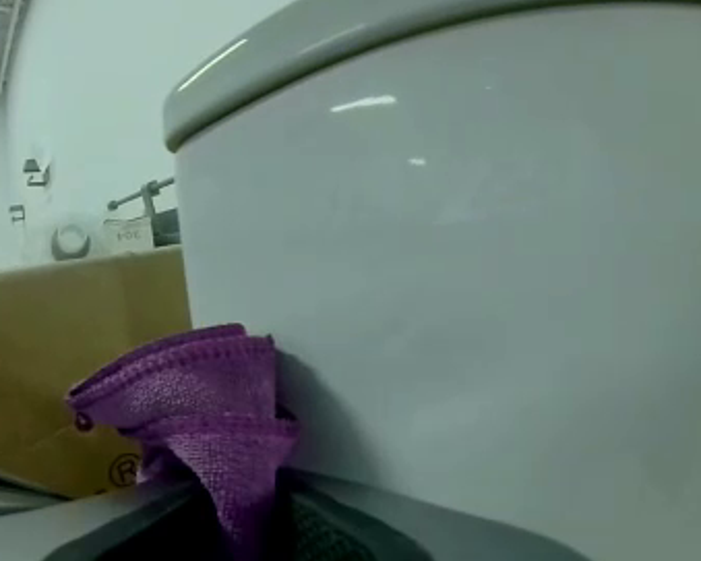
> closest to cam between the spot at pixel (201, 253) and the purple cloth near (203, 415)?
The purple cloth near (203, 415), it seems.
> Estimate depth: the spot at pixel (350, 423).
Depth: 3.8 in.
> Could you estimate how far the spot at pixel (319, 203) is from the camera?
About 3.6 in from the camera.
